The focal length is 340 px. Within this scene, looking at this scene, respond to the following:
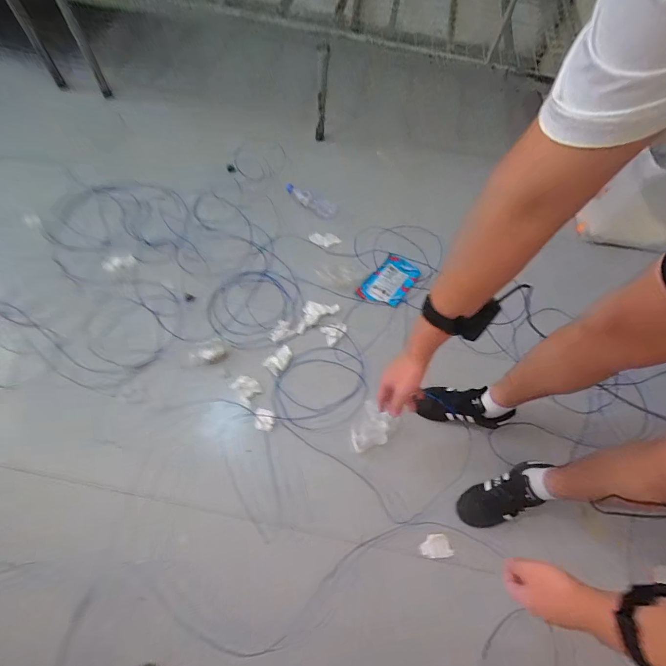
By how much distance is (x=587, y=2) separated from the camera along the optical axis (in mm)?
1549

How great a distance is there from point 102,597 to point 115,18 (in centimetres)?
204.5

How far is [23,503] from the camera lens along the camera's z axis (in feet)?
2.90

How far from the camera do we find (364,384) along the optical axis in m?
1.05

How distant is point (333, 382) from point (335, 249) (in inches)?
20.76

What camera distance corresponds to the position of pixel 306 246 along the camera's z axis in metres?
1.30

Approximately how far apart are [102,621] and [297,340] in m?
0.82

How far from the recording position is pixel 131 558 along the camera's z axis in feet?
2.73

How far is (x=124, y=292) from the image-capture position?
119.9 centimetres

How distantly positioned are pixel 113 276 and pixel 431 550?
52.36 inches

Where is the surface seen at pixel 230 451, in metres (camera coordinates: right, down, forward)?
(-0.279, 0.322, 0.927)

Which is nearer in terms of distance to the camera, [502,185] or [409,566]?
[502,185]

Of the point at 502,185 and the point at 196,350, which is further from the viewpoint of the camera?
the point at 196,350

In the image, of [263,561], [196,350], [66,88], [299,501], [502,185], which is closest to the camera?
[502,185]

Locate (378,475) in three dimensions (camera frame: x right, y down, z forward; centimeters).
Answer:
(12.8, 39.9, 95.1)

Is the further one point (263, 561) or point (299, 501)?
point (299, 501)

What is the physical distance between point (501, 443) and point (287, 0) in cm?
209.6

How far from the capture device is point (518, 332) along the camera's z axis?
3.686 feet

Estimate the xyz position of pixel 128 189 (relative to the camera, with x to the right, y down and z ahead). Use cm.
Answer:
(-80.4, -56.4, 133.7)

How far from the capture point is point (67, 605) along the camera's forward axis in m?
0.76

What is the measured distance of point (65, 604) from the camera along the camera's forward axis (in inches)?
29.82

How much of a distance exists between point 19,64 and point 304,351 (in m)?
2.01

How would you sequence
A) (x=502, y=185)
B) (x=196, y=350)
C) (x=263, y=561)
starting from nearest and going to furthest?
(x=502, y=185), (x=263, y=561), (x=196, y=350)
